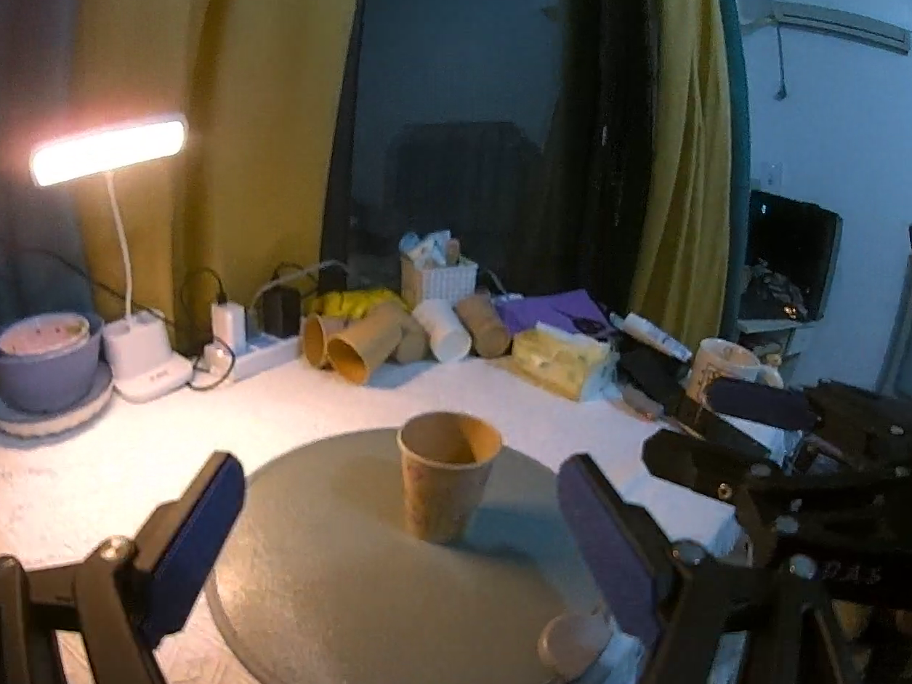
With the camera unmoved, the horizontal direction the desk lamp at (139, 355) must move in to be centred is right.
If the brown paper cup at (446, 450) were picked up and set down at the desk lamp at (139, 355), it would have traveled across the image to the left.
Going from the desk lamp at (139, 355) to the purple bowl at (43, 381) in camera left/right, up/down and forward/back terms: 49 millimeters left, 24 millimeters down and 131 millimeters back.
